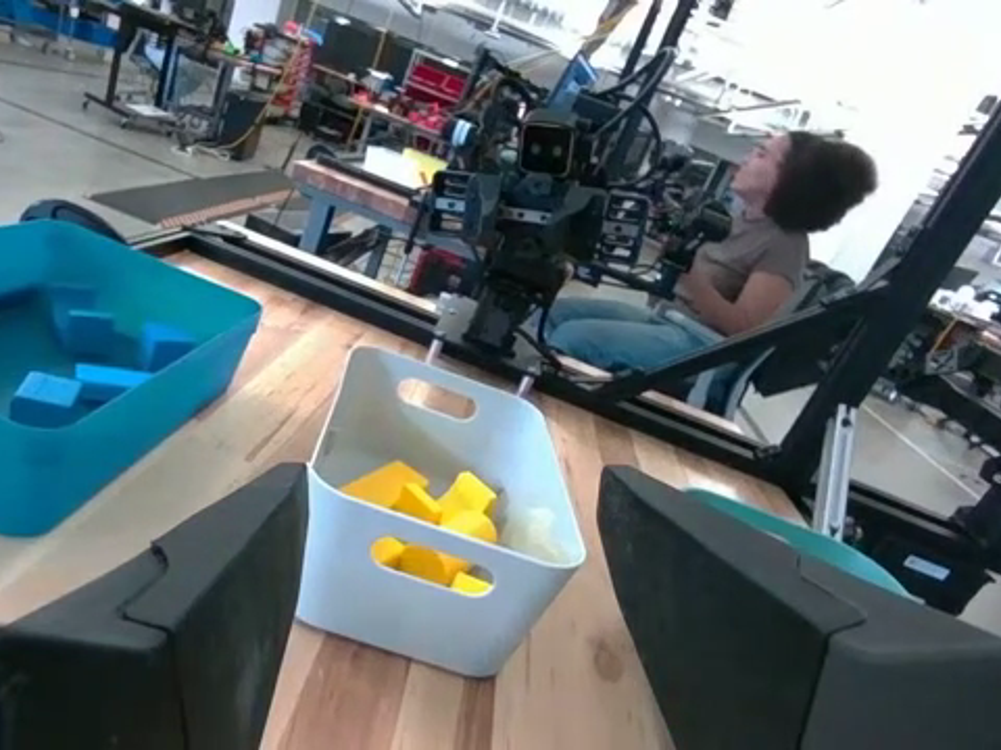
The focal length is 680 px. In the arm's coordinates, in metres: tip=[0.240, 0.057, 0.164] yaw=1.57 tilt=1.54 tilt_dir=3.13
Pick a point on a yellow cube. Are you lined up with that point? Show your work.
Yellow cube: pixel (388, 480)
Where the gripper would land if lowered vertically: below the picture
Gap right in the picture ≈ 0.032 m
Gap up in the picture ≈ 0.287 m
Picture right, in the arm's axes = (cos(yaw), sin(yaw)) = (cos(1.57), sin(1.57)) = (0.001, 1.000)
Picture up, in the arm's axes = (-sin(yaw), cos(yaw)) = (-1.000, 0.001)
Move = gap right × picture right + gap up × picture up = 0.032 × (0.001, 1.000) + 0.287 × (-1.000, 0.001) = (-0.287, 0.032) m
Goal = tip + move = (0.240, 0.057) + (-0.287, 0.032) = (-0.047, 0.089) m
Length of the move = √((-0.287)² + 0.032²) = 0.289 m
Lined up (within 0.02 m)? 0.289 ≥ 0.02, so no
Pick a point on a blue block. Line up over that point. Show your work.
Blue block: pixel (46, 396)
Where the gripper would land if lowered vertically: below the picture
Gap right in the picture ≈ -0.167 m
Gap up in the picture ≈ 0.239 m
Picture right, in the arm's axes = (cos(yaw), sin(yaw)) = (cos(1.57), sin(1.57)) = (0.001, 1.000)
Picture up, in the arm's axes = (-sin(yaw), cos(yaw)) = (-1.000, 0.001)
Move = gap right × picture right + gap up × picture up = -0.167 × (0.001, 1.000) + 0.239 × (-1.000, 0.001) = (-0.239, -0.167) m
Goal = tip + move = (0.240, 0.057) + (-0.239, -0.167) = (0.001, -0.110) m
Length of the move = √((-0.239)² + (-0.167)²) = 0.292 m
Lined up before moving (within 0.02 m)? 0.292 ≥ 0.02, so no
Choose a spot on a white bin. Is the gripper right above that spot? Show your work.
White bin: pixel (374, 605)
Where the gripper would land if lowered vertically: below the picture
Gap right in the picture ≈ 0.027 m
Gap up in the picture ≈ 0.159 m
Picture right, in the arm's axes = (cos(yaw), sin(yaw)) = (cos(1.57), sin(1.57)) = (0.001, 1.000)
Picture up, in the arm's axes = (-sin(yaw), cos(yaw)) = (-1.000, 0.001)
Move = gap right × picture right + gap up × picture up = 0.027 × (0.001, 1.000) + 0.159 × (-1.000, 0.001) = (-0.159, 0.027) m
Goal = tip + move = (0.240, 0.057) + (-0.159, 0.027) = (0.081, 0.084) m
Length of the move = √((-0.159)² + 0.027²) = 0.161 m
Lined up (within 0.02 m)? 0.161 ≥ 0.02, so no
